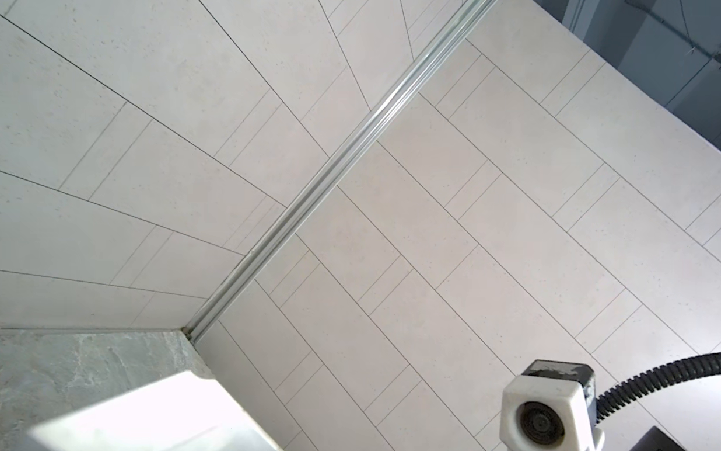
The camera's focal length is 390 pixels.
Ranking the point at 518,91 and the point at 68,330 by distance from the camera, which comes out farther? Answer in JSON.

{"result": "point at 518,91"}

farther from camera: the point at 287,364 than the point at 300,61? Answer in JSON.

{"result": true}

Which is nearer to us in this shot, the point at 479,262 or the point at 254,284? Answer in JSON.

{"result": "point at 479,262"}

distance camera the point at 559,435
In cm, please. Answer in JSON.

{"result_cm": 16.0}

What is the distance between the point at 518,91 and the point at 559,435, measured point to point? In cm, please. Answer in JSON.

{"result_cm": 71.2}

